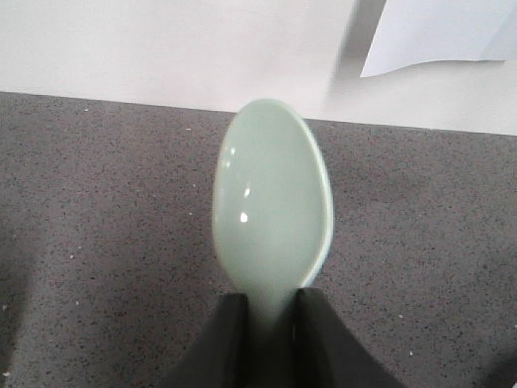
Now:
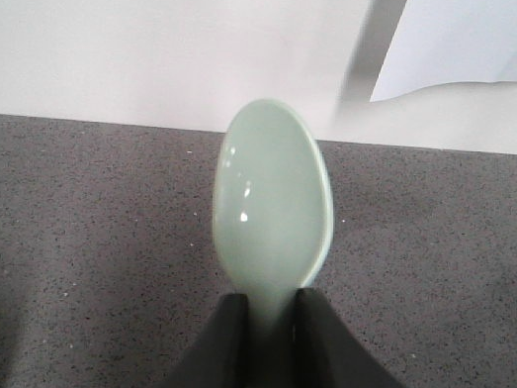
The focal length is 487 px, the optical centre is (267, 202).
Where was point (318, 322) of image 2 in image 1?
on the gripper
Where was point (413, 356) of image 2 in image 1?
[400, 316]
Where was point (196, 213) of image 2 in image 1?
[195, 185]
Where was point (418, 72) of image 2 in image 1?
[406, 49]
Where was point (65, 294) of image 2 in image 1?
[71, 256]
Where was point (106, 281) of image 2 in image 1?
[109, 245]
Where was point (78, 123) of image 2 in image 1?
[82, 101]
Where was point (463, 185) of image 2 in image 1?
[451, 162]
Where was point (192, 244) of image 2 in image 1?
[191, 213]
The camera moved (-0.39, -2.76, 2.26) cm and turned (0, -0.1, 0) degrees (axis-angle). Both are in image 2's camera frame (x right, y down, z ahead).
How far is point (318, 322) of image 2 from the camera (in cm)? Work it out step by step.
Match in image 1: it moves with the camera, so can't triangulate
Depth by eye ≈ 9.9 cm
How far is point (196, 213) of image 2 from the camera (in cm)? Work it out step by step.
Match in image 1: (195, 185)
Lens distortion: small
Without the rotation = (195, 185) rotated by (0, 0.1, 0) degrees = (196, 185)
Disparity in y = 185 − 213 = -28 px
Pixels from centre = 185 − 202 = -17 px
Depth = (focal length × move down − pixels from centre × move ahead) / disparity = (487 × (-2.76) − (-17) × 2.26) / (-28) = (-1344.12 − (-38.42)) / (-28) = -1305.7 / (-28) = 46.6 cm
